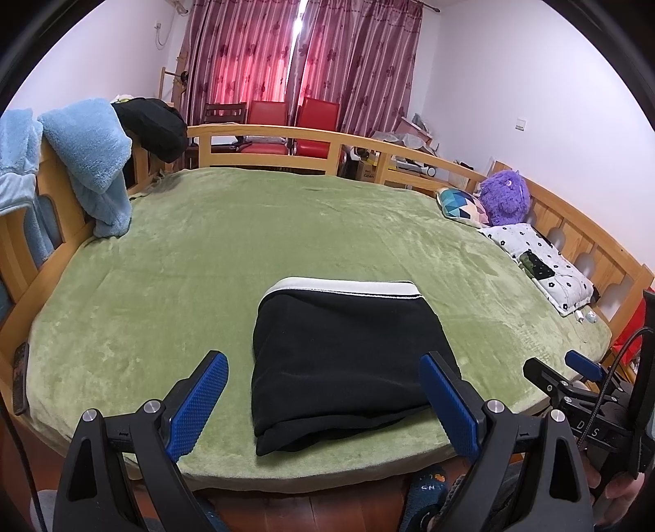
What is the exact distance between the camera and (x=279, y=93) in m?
1.892

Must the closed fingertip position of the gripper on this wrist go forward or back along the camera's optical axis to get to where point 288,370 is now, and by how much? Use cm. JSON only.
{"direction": "forward", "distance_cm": 18.2}

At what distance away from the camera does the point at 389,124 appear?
7.507 ft

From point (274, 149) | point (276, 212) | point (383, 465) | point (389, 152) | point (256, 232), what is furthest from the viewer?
point (274, 149)

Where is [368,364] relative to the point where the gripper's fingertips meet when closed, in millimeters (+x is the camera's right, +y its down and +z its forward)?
(65, 79, 213)

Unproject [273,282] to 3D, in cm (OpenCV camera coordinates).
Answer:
(-10.7, -0.4, 53.6)

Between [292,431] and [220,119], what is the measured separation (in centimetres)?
257.6

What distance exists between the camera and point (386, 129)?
2.327 m

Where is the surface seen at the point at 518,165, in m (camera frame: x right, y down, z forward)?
(1.304, -0.790, 1.164)

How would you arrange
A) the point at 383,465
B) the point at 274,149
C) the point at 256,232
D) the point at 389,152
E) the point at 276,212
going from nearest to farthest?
the point at 383,465, the point at 256,232, the point at 276,212, the point at 389,152, the point at 274,149

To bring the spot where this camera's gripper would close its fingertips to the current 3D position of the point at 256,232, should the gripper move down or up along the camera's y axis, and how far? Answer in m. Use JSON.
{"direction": "up", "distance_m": 0.186}

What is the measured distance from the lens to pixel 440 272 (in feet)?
2.318

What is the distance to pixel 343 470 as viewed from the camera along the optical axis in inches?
10.82

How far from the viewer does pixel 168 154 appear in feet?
2.543

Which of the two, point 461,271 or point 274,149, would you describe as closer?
point 461,271

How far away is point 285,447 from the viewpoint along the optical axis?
272 mm

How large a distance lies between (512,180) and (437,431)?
1.490 m

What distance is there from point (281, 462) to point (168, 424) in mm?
271

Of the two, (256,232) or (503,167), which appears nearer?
(256,232)

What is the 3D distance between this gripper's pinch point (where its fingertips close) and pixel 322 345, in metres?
0.232

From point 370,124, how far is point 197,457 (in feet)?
9.434

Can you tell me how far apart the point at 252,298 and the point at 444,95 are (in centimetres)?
268.2

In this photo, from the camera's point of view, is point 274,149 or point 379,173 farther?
point 274,149

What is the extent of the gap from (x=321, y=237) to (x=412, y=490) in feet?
2.568

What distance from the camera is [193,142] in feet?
5.412

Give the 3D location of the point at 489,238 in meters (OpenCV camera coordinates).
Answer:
(0.860, -0.235, 1.085)

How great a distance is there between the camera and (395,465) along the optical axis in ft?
1.000
